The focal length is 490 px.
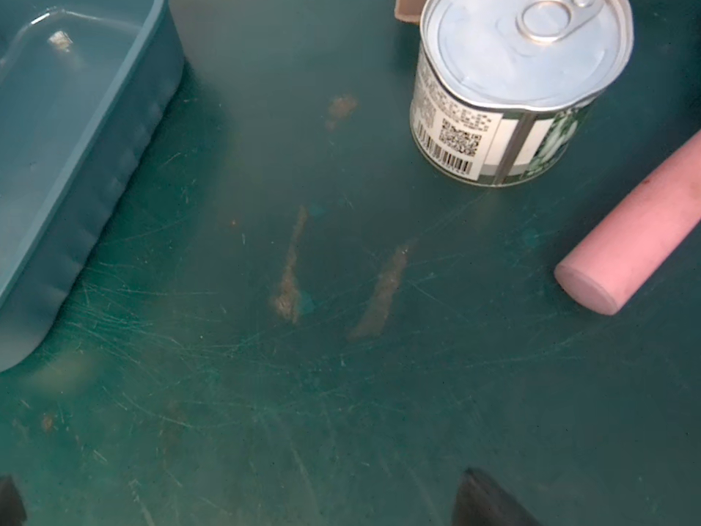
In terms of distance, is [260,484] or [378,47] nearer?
[260,484]

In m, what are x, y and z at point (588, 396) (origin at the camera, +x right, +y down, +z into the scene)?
(0.093, 0.050, 0.241)

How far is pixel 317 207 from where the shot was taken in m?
0.266

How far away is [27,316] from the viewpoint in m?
0.208

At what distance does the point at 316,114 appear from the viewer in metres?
0.285

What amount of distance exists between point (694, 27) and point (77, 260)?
1.103ft

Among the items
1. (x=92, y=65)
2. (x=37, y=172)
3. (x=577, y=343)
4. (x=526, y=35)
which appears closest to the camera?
(x=526, y=35)

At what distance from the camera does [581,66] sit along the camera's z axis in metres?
0.218

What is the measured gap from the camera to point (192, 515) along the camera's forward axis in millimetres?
219

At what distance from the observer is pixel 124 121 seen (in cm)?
23.4

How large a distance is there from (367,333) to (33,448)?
6.96 inches

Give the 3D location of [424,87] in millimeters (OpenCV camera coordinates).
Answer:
(30, -74, 234)

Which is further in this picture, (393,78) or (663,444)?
(393,78)

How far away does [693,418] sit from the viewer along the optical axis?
239 millimetres

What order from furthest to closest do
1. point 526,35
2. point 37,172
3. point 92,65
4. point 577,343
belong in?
point 92,65, point 37,172, point 577,343, point 526,35

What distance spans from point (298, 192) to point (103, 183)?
0.344ft

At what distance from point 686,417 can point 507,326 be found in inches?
2.66

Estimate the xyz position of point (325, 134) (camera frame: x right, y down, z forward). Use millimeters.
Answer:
(-16, -68, 280)

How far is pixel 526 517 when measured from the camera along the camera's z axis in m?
0.092

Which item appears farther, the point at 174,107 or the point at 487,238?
the point at 174,107

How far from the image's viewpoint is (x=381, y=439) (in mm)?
232

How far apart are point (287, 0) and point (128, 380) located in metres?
0.239

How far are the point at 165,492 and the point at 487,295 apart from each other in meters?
0.172
